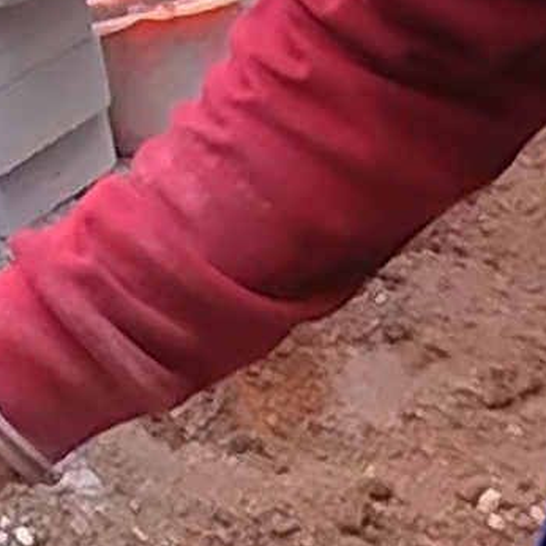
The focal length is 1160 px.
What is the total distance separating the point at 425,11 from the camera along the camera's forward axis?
0.359 m

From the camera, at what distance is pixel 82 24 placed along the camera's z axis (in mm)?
1342

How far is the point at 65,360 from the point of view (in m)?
0.375

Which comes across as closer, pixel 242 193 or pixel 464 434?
pixel 242 193

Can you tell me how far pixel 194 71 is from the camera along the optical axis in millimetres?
1483

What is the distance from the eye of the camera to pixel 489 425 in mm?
1302

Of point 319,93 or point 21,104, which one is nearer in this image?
point 319,93

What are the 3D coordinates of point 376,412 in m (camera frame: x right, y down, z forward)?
(0.110, 0.150, 1.297)

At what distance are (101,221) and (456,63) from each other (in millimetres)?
125

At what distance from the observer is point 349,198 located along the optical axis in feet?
1.265

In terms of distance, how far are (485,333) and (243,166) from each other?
3.555ft

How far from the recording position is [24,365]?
0.371 m

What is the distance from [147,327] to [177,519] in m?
0.737

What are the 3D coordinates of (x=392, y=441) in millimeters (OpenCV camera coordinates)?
(124, 176, 1268)

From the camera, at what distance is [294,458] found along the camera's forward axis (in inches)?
47.69

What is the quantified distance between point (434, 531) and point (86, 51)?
0.659 m

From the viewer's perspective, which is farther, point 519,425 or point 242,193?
point 519,425

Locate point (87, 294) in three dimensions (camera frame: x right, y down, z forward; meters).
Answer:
(-0.059, 0.007, 0.369)

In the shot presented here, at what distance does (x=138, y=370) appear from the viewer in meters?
0.385

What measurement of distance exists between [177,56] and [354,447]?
544mm

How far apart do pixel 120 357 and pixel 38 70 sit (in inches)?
38.17
